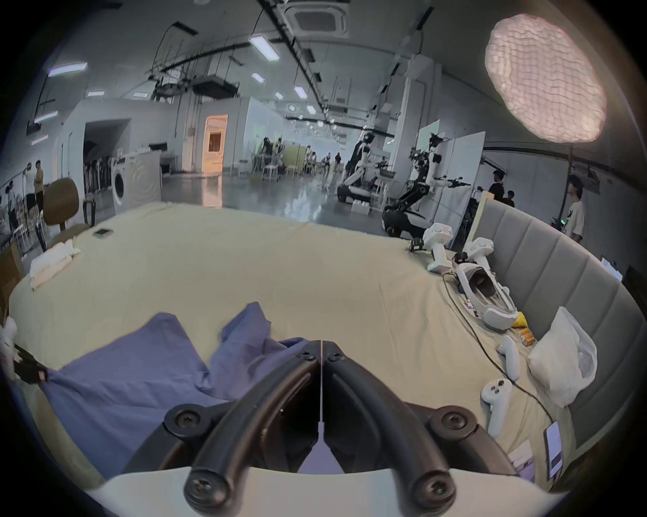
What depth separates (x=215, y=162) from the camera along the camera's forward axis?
5589 mm

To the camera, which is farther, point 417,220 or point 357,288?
point 417,220

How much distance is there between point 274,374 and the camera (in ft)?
0.24

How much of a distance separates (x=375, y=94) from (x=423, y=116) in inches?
84.73

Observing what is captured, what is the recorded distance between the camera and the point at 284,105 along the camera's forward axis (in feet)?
17.45

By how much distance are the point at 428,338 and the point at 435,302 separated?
0.16 metres

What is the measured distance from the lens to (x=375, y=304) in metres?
0.44

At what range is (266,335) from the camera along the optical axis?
0.937 feet

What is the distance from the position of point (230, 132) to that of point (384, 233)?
628.0cm

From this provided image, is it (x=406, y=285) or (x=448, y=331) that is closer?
(x=448, y=331)

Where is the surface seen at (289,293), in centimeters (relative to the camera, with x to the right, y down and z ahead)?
(-7.8, 7.8, 42.6)

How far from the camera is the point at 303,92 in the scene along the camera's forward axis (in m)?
5.01

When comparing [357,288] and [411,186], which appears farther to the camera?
[411,186]

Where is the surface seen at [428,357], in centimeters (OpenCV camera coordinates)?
(21.0, 19.8, 31.3)

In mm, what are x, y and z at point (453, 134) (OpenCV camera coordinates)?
(4058, -3889, 4244)

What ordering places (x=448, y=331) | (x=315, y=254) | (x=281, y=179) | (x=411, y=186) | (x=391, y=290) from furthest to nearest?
(x=281, y=179) > (x=411, y=186) > (x=315, y=254) > (x=391, y=290) > (x=448, y=331)

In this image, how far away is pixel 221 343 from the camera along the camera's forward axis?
270 millimetres

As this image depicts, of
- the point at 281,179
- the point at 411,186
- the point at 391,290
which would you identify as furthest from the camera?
the point at 281,179

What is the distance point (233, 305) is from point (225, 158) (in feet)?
23.35

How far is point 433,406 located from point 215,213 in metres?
1.02

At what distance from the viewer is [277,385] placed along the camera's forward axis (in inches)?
2.58

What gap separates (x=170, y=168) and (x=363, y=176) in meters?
6.38

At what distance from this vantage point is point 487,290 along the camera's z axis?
539 mm
